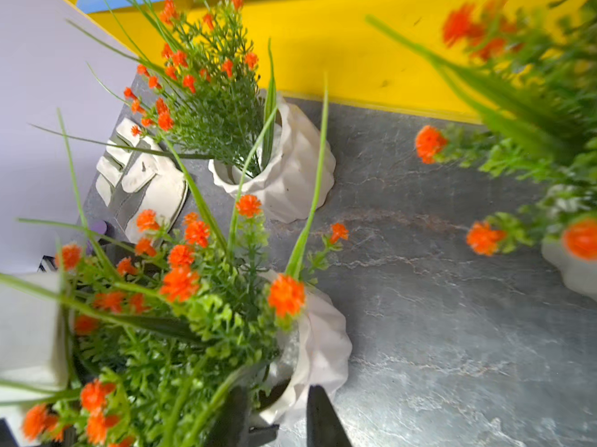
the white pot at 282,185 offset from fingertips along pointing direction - 16.0 centimetres.
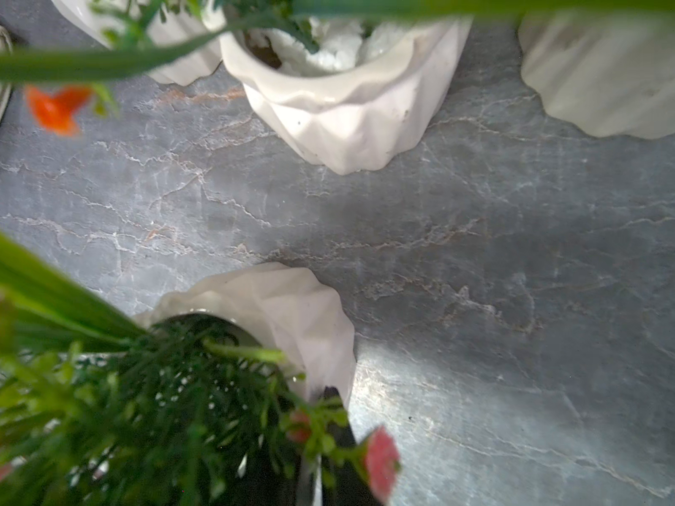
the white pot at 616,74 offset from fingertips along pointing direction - 4.9 centimetres.
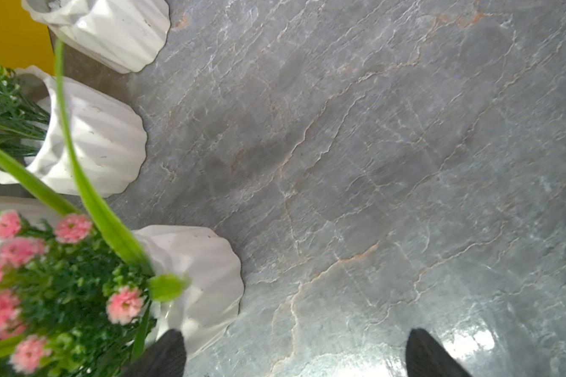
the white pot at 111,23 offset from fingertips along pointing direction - 20.4 centimetres.
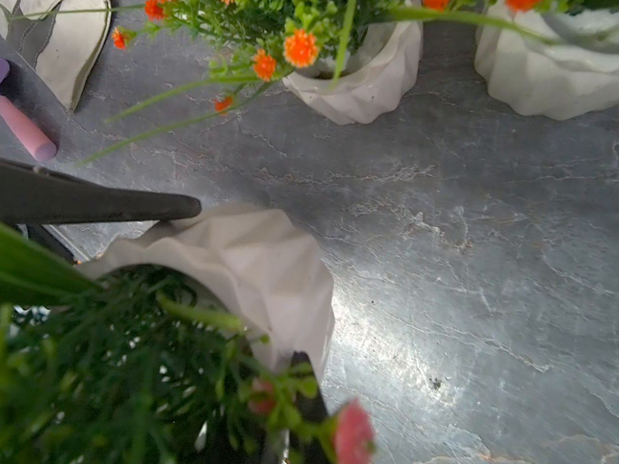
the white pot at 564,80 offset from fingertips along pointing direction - 9.4 centimetres.
